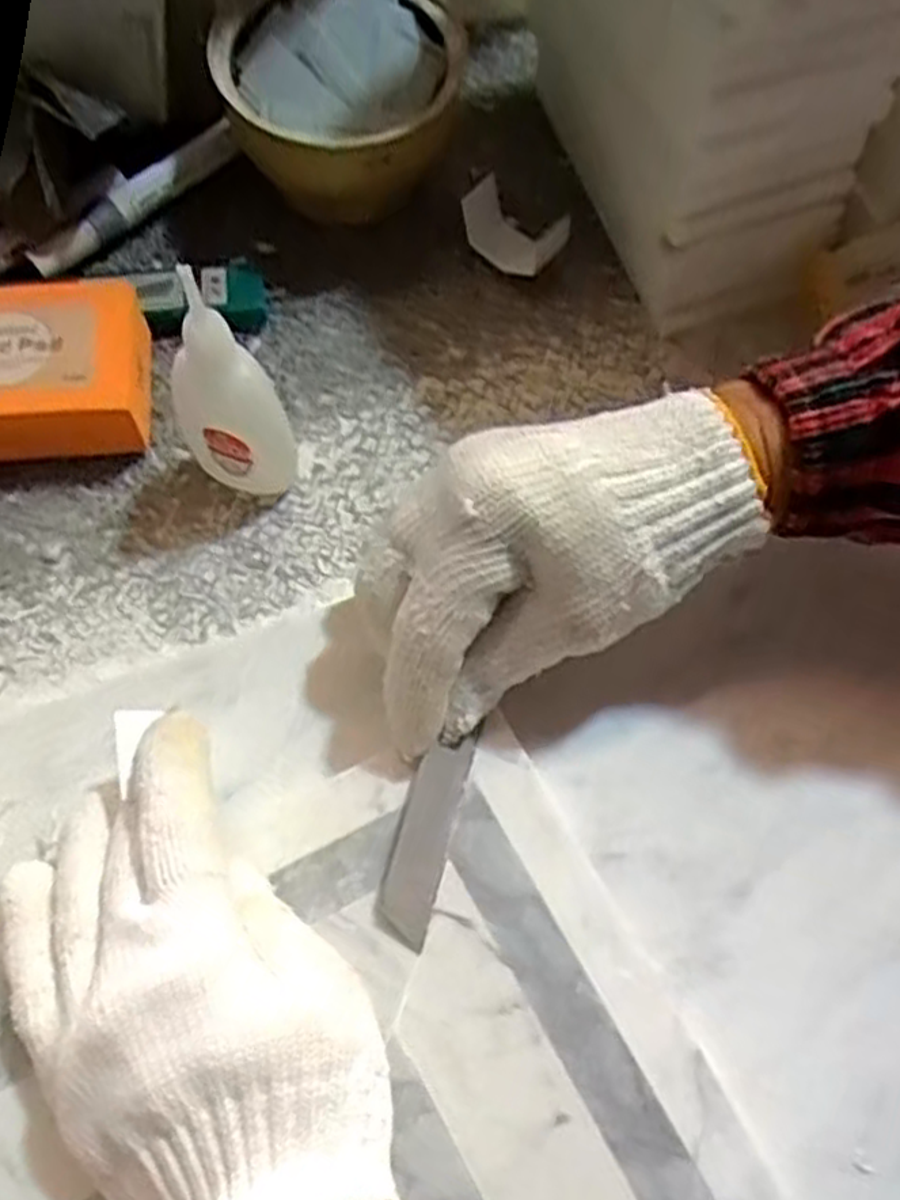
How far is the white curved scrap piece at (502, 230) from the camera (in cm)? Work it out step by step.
Edge pixels: (462, 198), (561, 252)
Physical span ≈ 4.9 cm
Span in pixels = √((561 - 462)² + (252 - 198)²) = 113 px
Focal length ≈ 960 px
Distance from the camera = focal length · physical span / span in pixels = 960 · 4.9 / 113 = 41.6 cm
